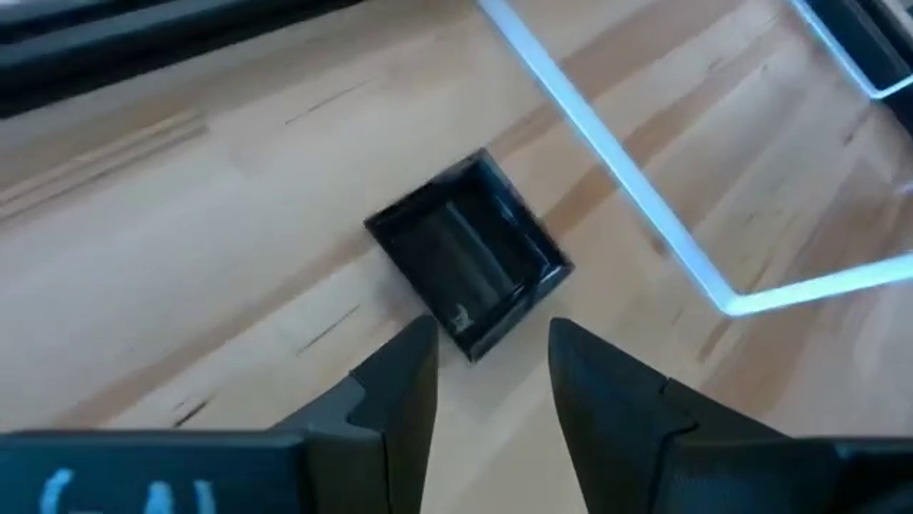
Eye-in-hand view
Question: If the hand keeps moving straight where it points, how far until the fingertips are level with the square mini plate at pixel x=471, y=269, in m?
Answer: That'd be 0.073 m.

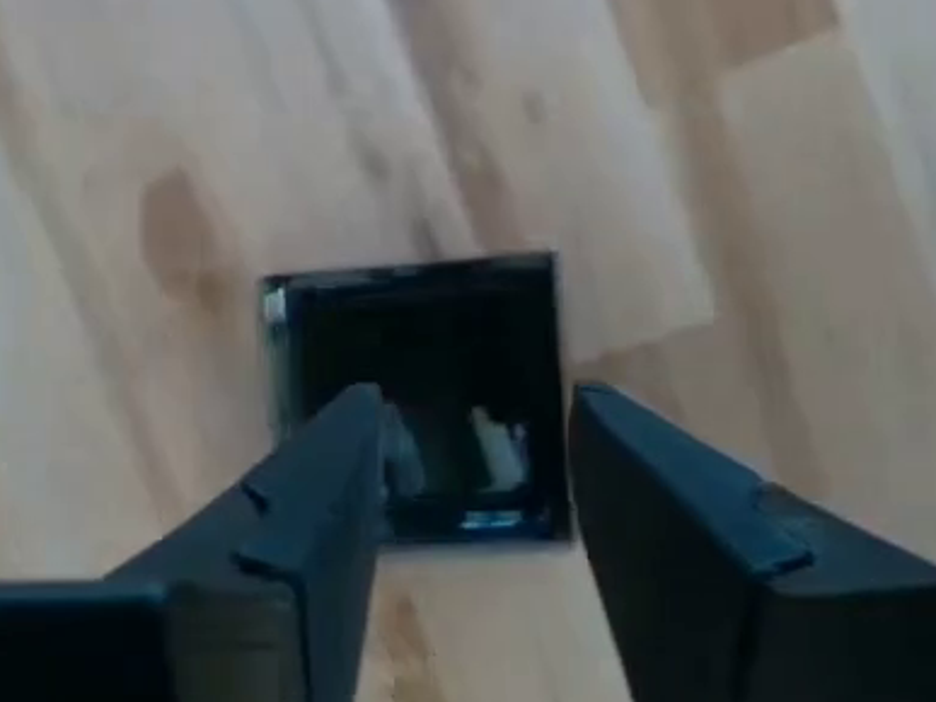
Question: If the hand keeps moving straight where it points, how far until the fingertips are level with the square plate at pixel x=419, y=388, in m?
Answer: That'd be 0.052 m.

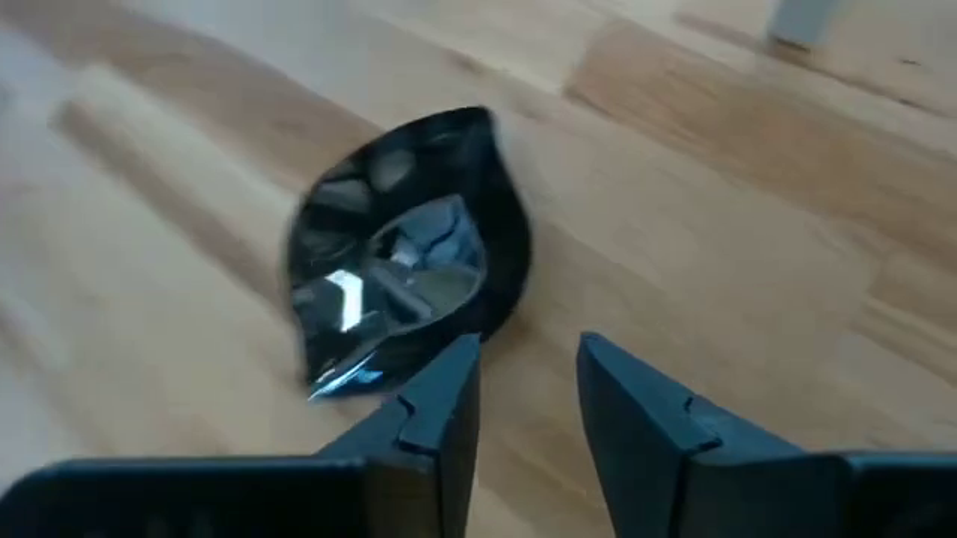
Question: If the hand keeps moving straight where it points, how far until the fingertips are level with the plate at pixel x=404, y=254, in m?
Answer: That'd be 0.063 m.

